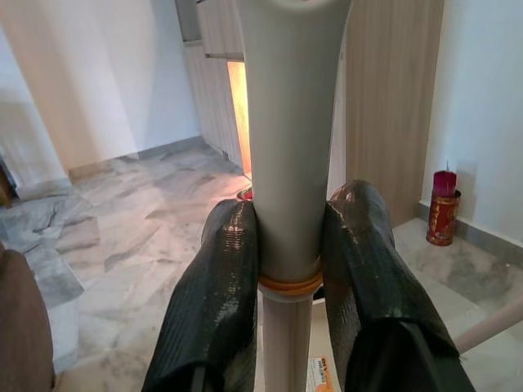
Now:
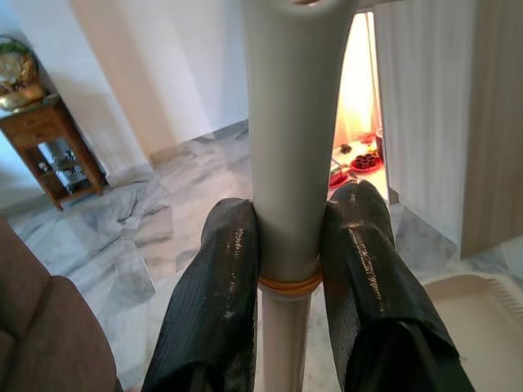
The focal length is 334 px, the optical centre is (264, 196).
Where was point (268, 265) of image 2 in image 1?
on the gripper
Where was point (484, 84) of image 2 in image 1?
[356, 120]
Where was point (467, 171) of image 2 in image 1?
[348, 180]
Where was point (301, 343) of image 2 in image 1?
on the gripper
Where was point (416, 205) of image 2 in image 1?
hidden
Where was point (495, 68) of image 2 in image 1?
[363, 110]
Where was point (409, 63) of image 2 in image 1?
hidden
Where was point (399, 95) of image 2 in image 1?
hidden
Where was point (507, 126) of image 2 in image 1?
[372, 150]
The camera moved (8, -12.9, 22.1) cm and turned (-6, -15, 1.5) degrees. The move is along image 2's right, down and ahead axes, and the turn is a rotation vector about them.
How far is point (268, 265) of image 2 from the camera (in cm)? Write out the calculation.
In image 1: it moves with the camera, so can't triangulate
Depth by eye ≈ 9.5 cm
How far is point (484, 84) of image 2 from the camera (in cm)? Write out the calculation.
In image 1: (356, 120)
Lens distortion: small
Corrected for the turn = (356, 120) rotated by (6, 15, -1.5) degrees = (462, 66)
Shift in x = 462 - 484 = -22 px
Pixels from centre = 462 - 264 = 198 px
Depth = (focal length * move right - pixels from centre * move ahead) / shift = (334 * 8 - 198 * 22.1) / (-22) = (2672 - 4375.8) / (-22) = -1703.8 / (-22) = 77.4 cm
